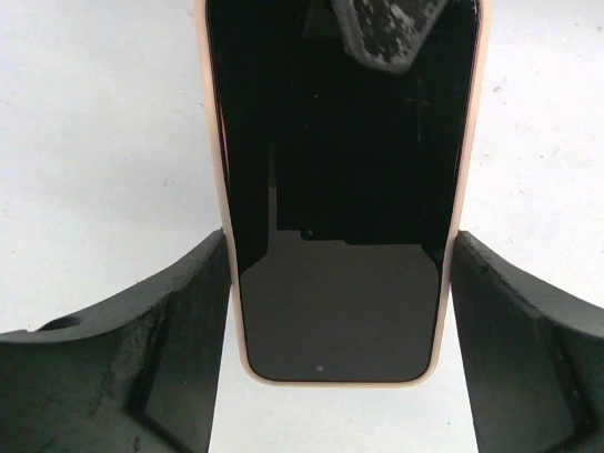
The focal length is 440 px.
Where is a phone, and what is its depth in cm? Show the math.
Location: (342, 155)
Opposite edges: (214, 158), (464, 187)
Size in the image = sqrt((464 - 214)**2 + (187 - 158)**2) = 252 px
Actual size ~ 7.4 cm
Depth = focal length * actual size / size in the image = 440 * 7.4 / 252 = 12.9 cm
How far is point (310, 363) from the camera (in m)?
0.159
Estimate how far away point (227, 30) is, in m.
0.109
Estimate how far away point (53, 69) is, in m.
0.272
